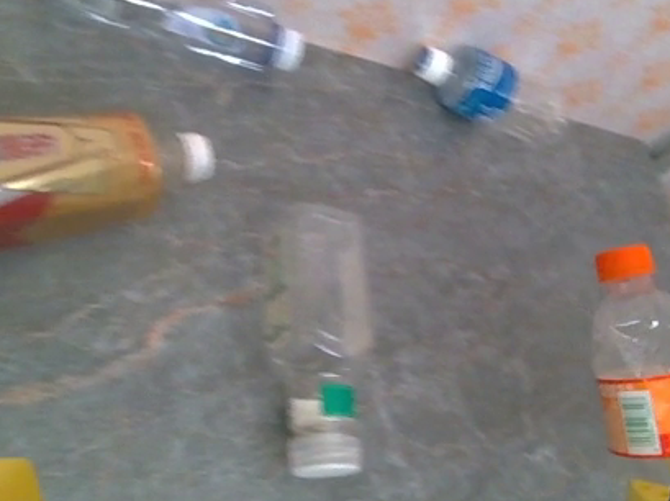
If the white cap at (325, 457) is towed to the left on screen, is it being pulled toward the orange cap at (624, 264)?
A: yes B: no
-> B
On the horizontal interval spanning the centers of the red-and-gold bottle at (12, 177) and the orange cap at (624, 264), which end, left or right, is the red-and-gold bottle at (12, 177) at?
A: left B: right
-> A
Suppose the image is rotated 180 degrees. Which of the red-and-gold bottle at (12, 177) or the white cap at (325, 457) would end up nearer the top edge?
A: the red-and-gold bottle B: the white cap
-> B
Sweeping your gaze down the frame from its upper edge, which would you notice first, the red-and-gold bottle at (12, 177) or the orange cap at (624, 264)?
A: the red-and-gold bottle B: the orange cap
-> A
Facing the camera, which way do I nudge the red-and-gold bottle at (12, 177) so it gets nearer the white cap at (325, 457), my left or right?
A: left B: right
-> A
